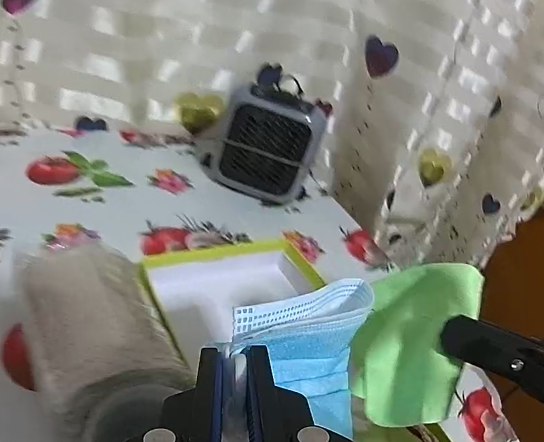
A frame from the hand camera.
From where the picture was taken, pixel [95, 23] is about 407 mm away.
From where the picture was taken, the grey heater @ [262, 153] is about 469 mm away.
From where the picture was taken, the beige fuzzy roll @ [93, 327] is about 198 mm away.
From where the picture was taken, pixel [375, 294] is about 202 mm away.
